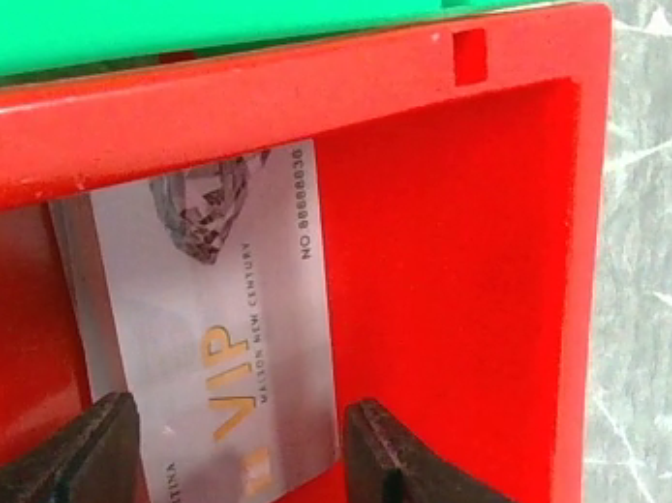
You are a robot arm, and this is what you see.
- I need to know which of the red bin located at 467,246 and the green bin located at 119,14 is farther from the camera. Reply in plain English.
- Between the green bin located at 119,14 and the red bin located at 467,246, the one that lies farther from the camera is the red bin.
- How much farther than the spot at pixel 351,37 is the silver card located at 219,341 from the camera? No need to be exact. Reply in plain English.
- The depth of the silver card located at 219,341 exceeds that of the spot at pixel 351,37 by 7cm.
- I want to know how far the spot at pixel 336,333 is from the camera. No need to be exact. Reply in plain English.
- The photo places the spot at pixel 336,333 at a depth of 18cm.
